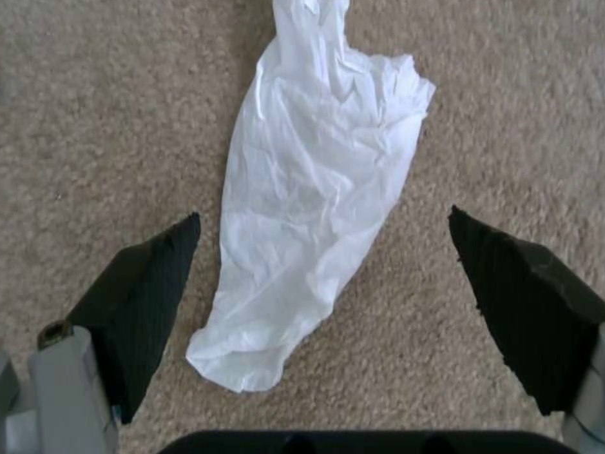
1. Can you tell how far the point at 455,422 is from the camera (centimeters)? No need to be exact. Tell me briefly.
The z-distance from the camera to the point at 455,422 is 14 centimeters.
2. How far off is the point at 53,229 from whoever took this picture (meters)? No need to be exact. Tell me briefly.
The depth of the point at 53,229 is 0.13 meters.
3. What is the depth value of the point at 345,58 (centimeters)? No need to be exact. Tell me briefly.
The estimated depth of the point at 345,58 from the camera is 13 centimeters.
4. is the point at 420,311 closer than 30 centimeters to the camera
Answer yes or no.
Yes.
